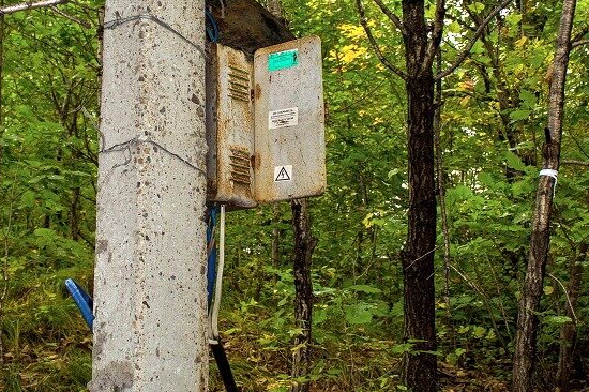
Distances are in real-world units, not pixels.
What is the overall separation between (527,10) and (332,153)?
3.12 metres

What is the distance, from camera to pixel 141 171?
2421mm

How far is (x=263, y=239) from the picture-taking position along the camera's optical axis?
8.74 metres

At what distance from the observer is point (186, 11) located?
2683mm

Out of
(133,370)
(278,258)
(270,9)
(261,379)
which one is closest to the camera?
(133,370)

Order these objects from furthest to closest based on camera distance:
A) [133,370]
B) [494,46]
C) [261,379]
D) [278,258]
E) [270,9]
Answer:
[278,258], [494,46], [261,379], [270,9], [133,370]

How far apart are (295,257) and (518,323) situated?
1646 mm

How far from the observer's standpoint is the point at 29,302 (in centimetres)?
601

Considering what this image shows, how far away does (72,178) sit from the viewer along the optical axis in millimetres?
5932

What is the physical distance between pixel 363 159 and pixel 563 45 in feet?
11.4

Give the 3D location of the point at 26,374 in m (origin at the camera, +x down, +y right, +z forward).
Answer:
(1.36, -2.04, 5.06)

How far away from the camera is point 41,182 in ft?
18.4

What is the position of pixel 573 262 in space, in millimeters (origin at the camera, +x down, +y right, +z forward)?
(615, 2570, 6473)

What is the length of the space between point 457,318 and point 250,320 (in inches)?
102

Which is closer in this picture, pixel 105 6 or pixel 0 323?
pixel 105 6

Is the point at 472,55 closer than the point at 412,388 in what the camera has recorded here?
No

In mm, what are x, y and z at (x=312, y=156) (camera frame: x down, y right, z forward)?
(-168, 75, 2911)

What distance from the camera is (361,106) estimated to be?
8.86 m

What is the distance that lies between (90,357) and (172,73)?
3.57 meters

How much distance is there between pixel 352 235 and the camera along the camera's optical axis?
9.13m

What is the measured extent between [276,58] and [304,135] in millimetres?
384

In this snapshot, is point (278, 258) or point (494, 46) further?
point (278, 258)

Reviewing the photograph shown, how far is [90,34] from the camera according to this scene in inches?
260
